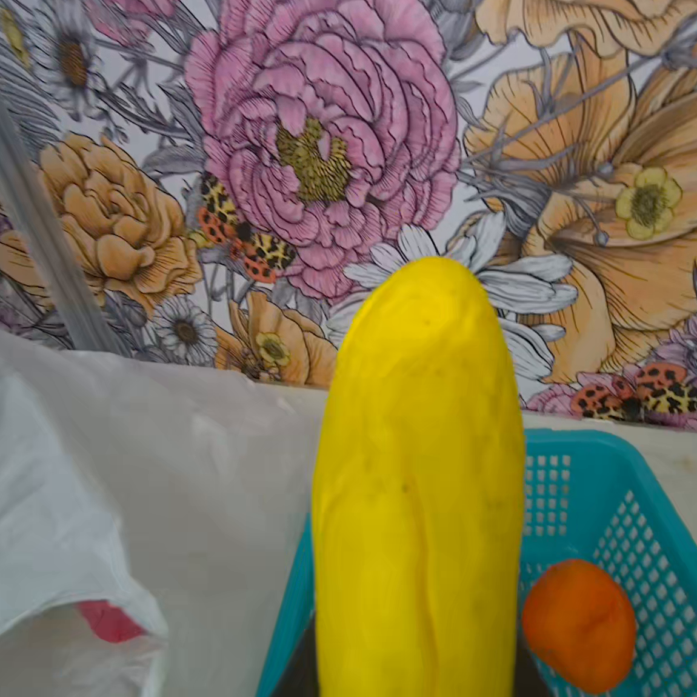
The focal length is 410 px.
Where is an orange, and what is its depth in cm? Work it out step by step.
Position in the image: (580, 627)
Edges: (550, 666), (618, 584)
Span in the image = sqrt((618 - 550)^2 + (666 - 584)^2) = 107 px
Real span: about 6.9 cm
Distance = focal length * real span / span in the image = 410 * 6.9 / 107 = 26.4 cm
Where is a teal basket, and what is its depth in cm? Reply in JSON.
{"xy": [600, 513], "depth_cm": 35.8}
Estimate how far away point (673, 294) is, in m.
0.45
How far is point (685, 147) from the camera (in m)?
0.39
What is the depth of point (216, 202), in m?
0.56
